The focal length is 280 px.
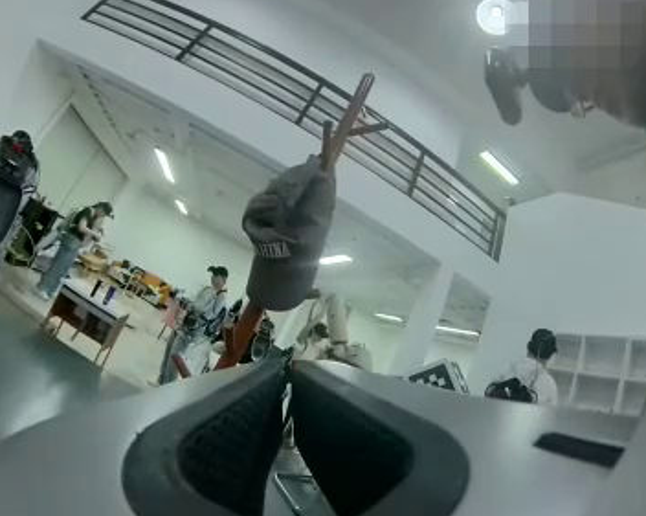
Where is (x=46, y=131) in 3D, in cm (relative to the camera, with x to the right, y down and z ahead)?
(-380.7, -168.9, 247.6)

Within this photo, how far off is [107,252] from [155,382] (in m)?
4.289

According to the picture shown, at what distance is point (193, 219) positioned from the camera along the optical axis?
6.242 m

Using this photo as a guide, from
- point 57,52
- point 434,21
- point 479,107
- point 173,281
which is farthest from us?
point 173,281

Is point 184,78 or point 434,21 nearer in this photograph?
point 184,78

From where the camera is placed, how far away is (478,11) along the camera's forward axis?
7.785 ft

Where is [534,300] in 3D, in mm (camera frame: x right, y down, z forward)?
(2295, 496, 2692)

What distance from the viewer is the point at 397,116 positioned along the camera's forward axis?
3273 mm

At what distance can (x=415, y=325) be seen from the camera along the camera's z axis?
2942 millimetres

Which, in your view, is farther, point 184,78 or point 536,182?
point 536,182

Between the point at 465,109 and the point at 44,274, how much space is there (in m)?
6.442

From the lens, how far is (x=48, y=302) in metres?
2.507

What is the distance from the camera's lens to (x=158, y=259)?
228.35 inches

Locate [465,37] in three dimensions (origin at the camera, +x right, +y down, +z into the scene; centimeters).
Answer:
(205.3, -292.5, 294.6)

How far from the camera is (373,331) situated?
22.395ft

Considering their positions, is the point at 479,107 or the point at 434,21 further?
the point at 479,107

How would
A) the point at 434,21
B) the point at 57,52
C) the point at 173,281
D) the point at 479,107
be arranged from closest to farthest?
the point at 57,52, the point at 434,21, the point at 479,107, the point at 173,281

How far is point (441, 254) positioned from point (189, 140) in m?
3.347

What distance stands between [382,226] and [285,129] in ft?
4.581

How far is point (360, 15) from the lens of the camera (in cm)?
299.6

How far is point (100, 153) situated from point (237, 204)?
311.8 centimetres

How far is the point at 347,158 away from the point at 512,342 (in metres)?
2.630

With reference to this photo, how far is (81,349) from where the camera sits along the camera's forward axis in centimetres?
211.4
